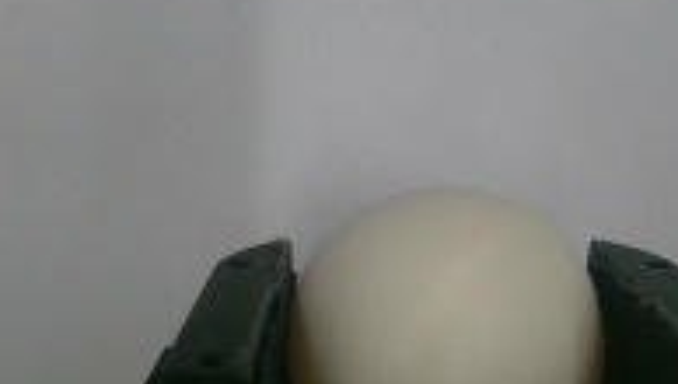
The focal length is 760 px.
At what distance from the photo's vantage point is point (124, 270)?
121 millimetres

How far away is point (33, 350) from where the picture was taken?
118mm

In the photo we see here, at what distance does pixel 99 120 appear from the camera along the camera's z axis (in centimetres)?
12.8

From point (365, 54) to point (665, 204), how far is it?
0.055 meters

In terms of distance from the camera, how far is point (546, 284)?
3.12 inches

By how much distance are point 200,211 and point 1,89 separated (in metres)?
0.040

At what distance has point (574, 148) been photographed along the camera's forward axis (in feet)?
0.400

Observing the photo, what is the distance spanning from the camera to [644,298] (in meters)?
0.078

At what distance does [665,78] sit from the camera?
12.4 centimetres

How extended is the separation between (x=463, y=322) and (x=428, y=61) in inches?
2.55

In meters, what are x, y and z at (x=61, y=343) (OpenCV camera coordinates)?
(-0.043, 0.024, 0.119)

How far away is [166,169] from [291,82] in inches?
0.99

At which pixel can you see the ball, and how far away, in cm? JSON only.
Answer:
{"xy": [445, 343], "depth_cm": 7.1}

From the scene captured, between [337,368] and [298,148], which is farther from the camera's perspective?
[298,148]

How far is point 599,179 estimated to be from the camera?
0.121m

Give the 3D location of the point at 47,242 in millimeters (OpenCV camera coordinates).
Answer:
(-47, 8, 123)

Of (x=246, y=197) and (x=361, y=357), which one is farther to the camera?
(x=246, y=197)
